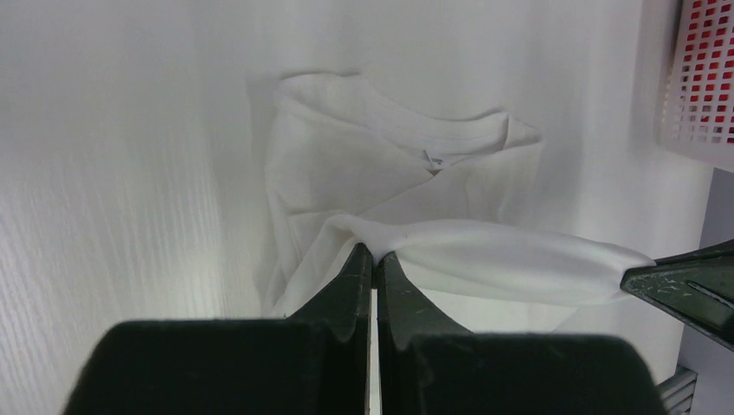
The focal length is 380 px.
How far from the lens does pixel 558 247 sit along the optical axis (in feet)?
0.77

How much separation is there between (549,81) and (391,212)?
0.644 feet

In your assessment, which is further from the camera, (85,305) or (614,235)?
(614,235)

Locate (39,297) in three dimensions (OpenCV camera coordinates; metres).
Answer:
(-0.184, 0.050, 0.204)

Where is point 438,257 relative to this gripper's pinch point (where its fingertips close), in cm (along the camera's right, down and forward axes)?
(3.1, 0.4, 2.7)

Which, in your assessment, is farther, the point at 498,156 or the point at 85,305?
the point at 498,156

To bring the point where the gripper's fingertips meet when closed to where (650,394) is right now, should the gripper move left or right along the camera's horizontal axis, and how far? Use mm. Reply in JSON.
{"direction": "right", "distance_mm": 23}

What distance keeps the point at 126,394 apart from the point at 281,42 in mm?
237

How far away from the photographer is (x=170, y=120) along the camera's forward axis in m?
0.21

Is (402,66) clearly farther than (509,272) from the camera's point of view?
Yes

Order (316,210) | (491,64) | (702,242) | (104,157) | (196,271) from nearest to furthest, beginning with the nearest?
(104,157) < (196,271) < (316,210) < (491,64) < (702,242)

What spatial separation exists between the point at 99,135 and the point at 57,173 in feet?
0.09

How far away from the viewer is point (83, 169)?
7.91 inches

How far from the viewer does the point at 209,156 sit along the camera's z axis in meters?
0.23

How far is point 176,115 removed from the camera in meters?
0.21

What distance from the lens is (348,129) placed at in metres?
0.26

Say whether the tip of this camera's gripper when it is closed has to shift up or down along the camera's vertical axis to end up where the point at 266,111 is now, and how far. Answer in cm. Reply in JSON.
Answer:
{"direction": "up", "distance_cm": 8.0}

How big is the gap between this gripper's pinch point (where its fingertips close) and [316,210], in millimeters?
125

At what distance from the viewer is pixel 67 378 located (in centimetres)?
21.8

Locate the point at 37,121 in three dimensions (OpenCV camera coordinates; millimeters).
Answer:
(-171, -44, 188)

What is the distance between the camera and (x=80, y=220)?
0.20m

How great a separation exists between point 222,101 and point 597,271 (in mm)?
263

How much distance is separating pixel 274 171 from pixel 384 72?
0.347 feet

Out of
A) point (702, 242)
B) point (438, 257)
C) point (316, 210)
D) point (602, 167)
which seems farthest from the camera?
point (702, 242)

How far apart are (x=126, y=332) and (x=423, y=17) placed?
11.35 inches

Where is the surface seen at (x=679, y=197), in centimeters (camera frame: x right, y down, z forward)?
(41.1, -1.3, 49.5)

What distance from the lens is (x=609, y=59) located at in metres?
0.38
